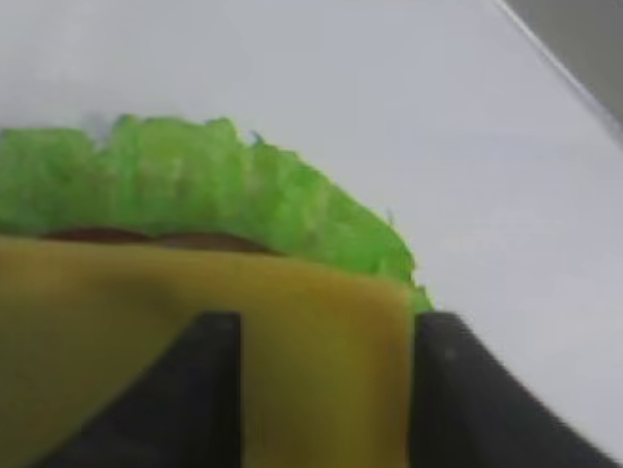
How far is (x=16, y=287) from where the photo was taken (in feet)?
0.444

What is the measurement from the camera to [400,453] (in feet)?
0.444

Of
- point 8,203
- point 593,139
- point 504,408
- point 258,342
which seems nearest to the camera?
point 504,408

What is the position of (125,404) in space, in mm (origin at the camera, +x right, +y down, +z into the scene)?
(-18, 17, 93)

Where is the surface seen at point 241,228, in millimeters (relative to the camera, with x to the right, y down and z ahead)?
(-13, -1, 170)

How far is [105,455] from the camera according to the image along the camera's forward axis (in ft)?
0.271

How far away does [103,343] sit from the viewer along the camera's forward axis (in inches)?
5.48

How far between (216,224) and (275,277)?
0.032 meters

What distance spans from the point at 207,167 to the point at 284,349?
0.048m

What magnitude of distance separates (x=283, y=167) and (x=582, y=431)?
0.264 feet

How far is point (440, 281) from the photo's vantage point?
0.191m

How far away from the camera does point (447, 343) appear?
107 mm

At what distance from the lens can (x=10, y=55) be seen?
197mm

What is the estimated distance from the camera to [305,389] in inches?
5.31

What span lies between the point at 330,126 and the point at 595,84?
0.186 feet

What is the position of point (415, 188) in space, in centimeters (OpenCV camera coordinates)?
(2.2, -1.0, 19.3)

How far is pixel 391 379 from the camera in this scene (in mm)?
137

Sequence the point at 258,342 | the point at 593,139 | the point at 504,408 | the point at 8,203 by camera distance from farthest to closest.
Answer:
1. the point at 593,139
2. the point at 8,203
3. the point at 258,342
4. the point at 504,408

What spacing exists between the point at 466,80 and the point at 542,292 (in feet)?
0.156

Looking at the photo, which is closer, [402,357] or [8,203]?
[402,357]

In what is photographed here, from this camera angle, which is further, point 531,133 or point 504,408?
point 531,133

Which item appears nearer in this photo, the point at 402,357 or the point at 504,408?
the point at 504,408
